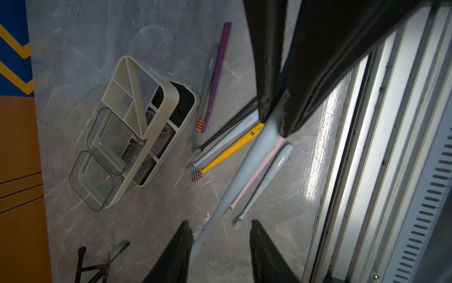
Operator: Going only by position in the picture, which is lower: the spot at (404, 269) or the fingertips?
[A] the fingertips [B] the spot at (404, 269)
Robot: [B] the spot at (404, 269)
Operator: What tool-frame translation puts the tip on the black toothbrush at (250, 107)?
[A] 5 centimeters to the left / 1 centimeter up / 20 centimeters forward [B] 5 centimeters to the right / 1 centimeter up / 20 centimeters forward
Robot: [B] 5 centimeters to the right / 1 centimeter up / 20 centimeters forward
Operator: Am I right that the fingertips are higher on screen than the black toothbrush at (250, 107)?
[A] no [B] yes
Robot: [A] no
